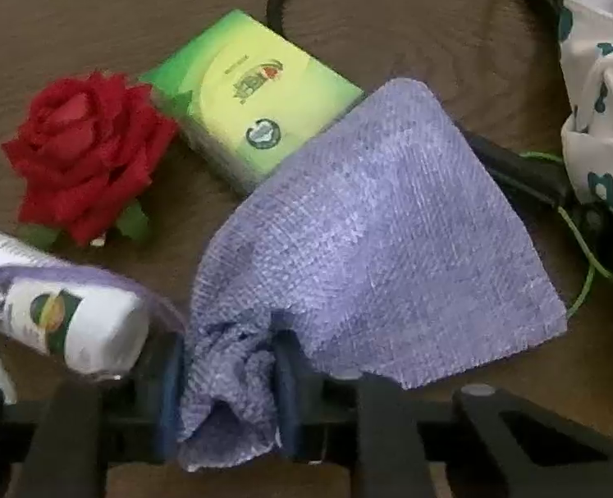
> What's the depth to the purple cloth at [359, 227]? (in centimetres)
14.5 centimetres
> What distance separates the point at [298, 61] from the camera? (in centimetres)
20.8 centimetres
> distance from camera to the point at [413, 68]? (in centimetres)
23.5 centimetres
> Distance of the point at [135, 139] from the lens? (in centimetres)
18.4 centimetres
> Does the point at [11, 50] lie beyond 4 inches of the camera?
yes
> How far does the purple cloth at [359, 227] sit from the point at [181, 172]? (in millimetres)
91 millimetres
